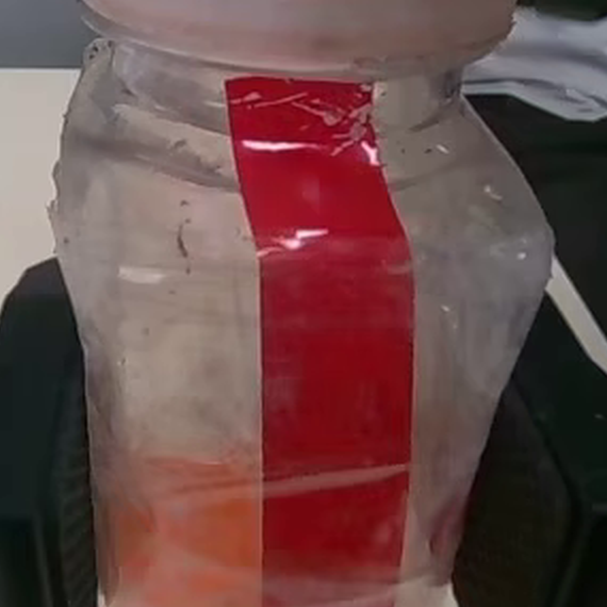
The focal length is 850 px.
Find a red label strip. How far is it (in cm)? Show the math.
Position in the image: (337, 288)
Edges: (262, 390), (413, 382)
Apparent size = √((413 − 262)² + (390 − 382)²) = 151 px
Actual size ≈ 1.1 cm
Depth = focal length × actual size ÷ apparent size = 850 × 1.1 ÷ 151 = 6.2 cm
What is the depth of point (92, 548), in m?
0.07
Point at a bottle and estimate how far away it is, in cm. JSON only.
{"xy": [303, 250], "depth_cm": 5.9}
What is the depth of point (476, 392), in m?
0.06
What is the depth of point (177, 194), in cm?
6.3
